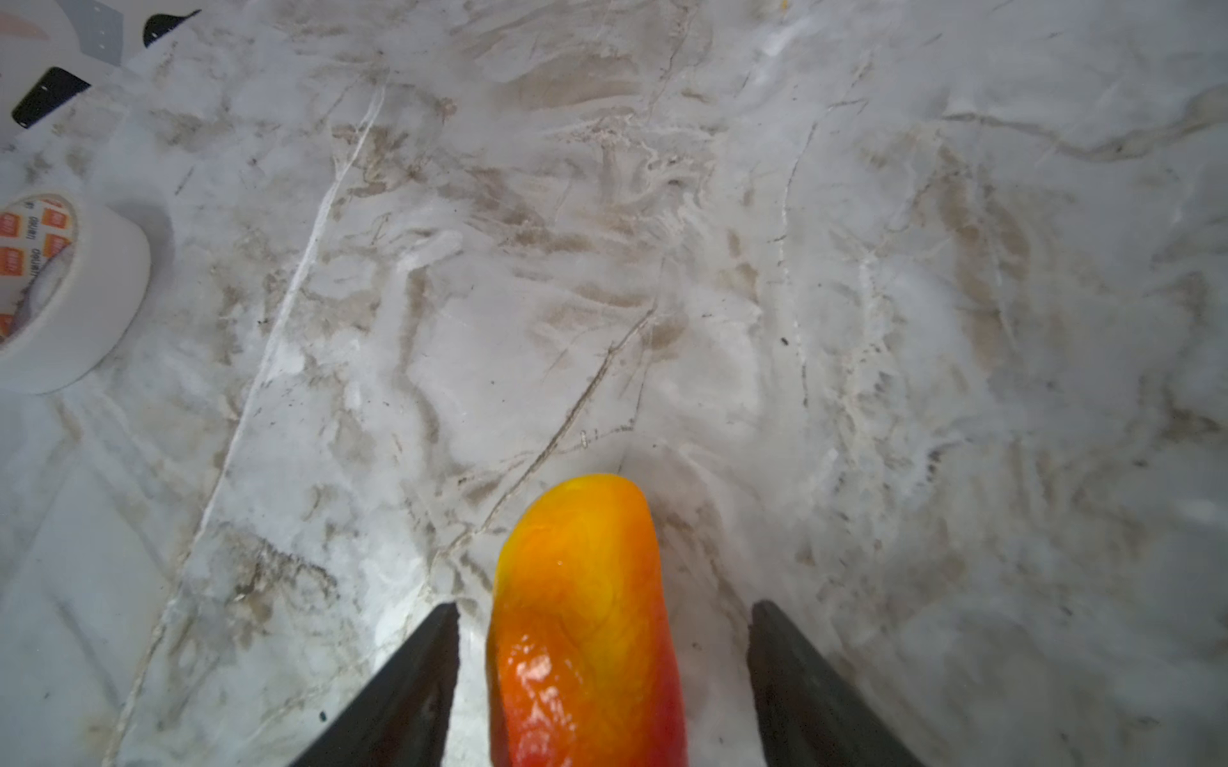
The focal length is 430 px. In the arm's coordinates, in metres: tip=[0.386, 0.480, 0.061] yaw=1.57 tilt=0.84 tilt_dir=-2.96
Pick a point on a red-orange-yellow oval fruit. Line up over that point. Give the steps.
Red-orange-yellow oval fruit: pixel (582, 664)
Going straight down, the gripper lands at: (601, 624)
Gap right in the picture ≈ -0.003 m
Gap up in the picture ≈ -0.007 m
Picture right, in the arm's axes = (cos(yaw), sin(yaw)) = (cos(1.57), sin(1.57)) = (0.001, 1.000)
Picture up, in the arm's axes = (-sin(yaw), cos(yaw)) = (-1.000, 0.001)
Move = gap right × picture right + gap up × picture up = -0.003 × (0.001, 1.000) + (-0.007) × (-1.000, 0.001) = (0.007, -0.003) m
Target = tip + move = (0.386, 0.480) + (0.007, -0.003) = (0.393, 0.477) m
Distance to move = √(0.007² + (-0.003)²) = 0.008 m
Lined up before the move (within 0.02 m)? 0.008 < 0.02, so yes
